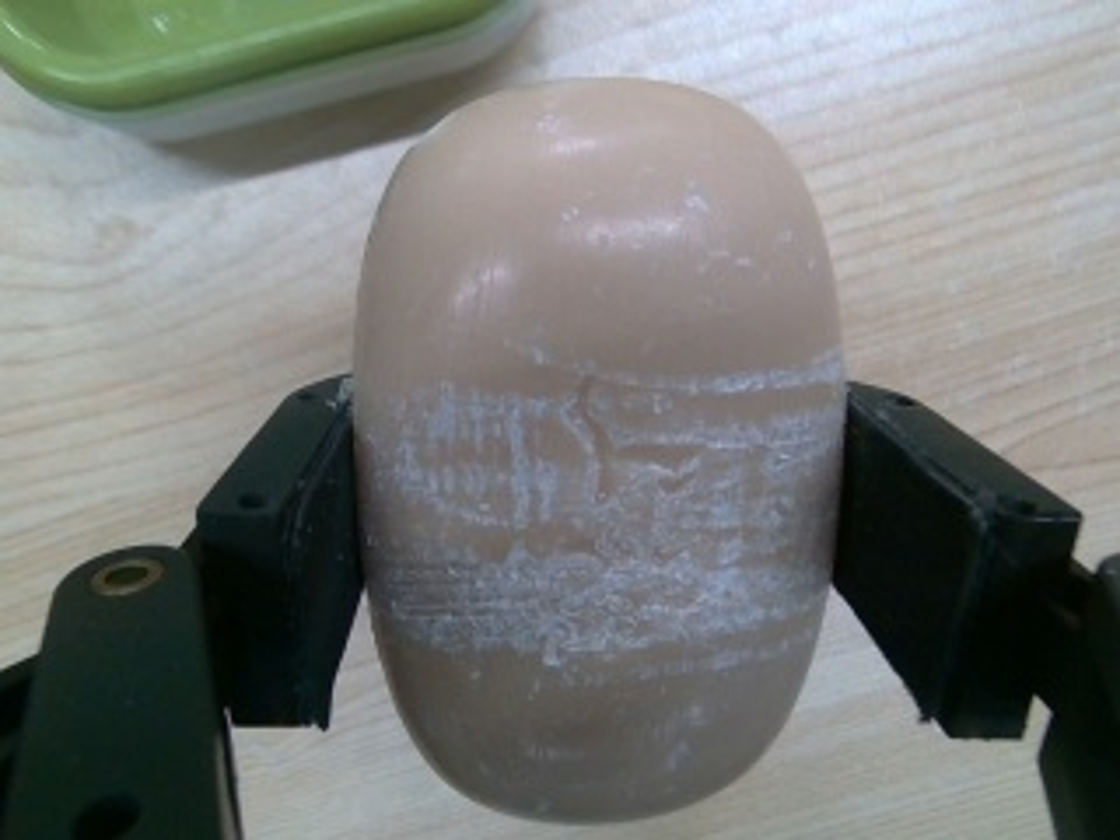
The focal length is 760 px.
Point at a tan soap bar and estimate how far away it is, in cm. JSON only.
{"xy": [596, 358], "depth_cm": 6.8}
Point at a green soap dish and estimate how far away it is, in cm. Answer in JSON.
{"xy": [176, 68], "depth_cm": 11.4}
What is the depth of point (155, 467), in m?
0.161
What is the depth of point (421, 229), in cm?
7.0
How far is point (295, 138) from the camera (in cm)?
15.1
